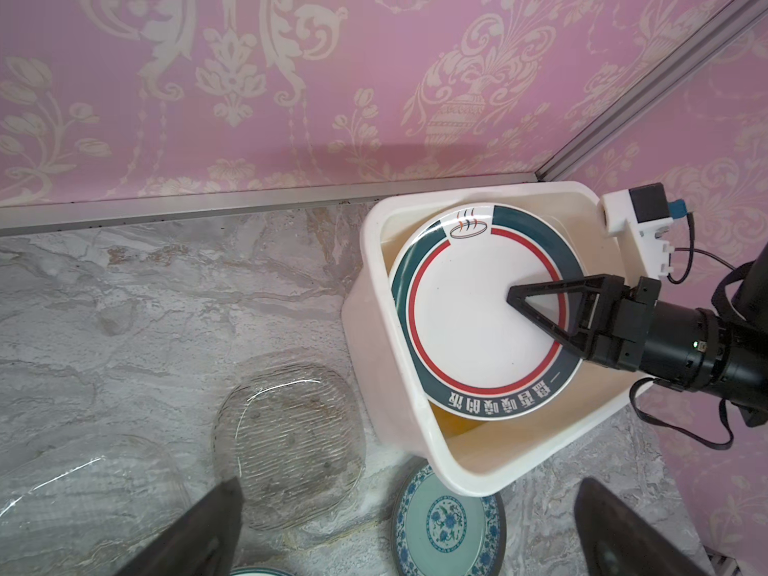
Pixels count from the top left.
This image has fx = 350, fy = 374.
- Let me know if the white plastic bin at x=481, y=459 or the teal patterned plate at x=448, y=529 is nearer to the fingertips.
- The white plastic bin.
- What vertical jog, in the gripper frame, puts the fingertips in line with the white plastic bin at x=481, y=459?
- Down 5.8 inches.
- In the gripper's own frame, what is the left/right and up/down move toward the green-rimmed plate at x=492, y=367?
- Right 3.1 inches / down 4.0 inches.
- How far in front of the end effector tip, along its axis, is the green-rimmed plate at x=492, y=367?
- 7.5 inches.
